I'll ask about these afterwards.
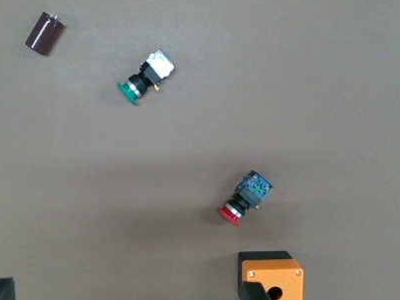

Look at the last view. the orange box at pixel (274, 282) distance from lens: 0.54 meters
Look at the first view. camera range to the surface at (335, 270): 0.62 meters
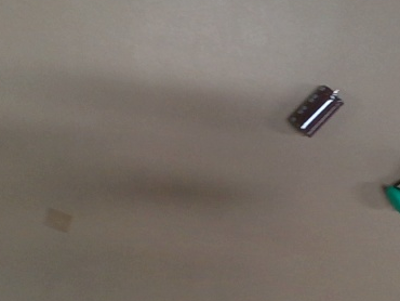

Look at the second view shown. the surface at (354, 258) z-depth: 0.50 meters
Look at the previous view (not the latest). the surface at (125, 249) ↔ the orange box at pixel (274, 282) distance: 0.22 meters
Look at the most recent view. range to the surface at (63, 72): 0.46 meters
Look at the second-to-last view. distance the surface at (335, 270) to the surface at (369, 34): 0.35 meters
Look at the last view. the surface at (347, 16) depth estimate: 0.44 meters
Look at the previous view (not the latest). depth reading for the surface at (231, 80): 0.56 meters
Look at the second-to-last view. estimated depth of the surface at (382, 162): 0.60 meters
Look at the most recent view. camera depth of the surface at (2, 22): 0.45 meters
